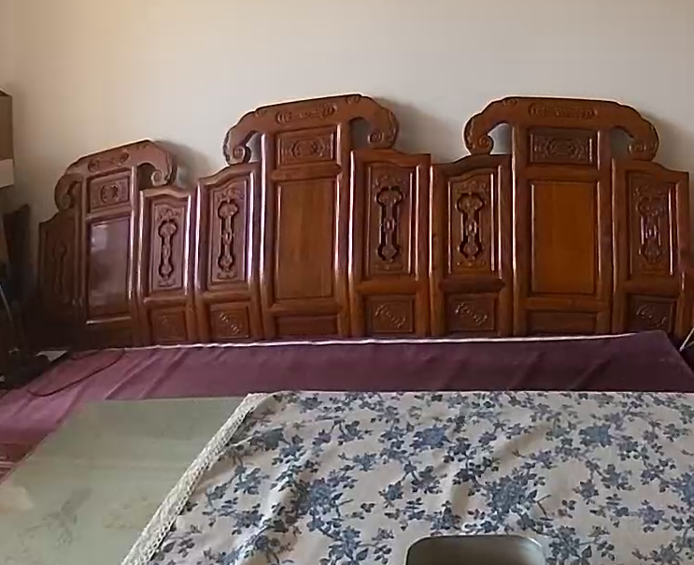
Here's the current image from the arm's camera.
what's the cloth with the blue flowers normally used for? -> It's normally used to cover and protect a table.
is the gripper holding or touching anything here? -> No gripper contact visible
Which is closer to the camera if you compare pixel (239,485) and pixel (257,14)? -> pixel (239,485)
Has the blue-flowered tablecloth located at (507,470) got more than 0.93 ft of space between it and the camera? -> yep
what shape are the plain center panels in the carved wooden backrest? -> They are upright rectangles.
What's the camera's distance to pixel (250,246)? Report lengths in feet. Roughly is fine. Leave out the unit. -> 6
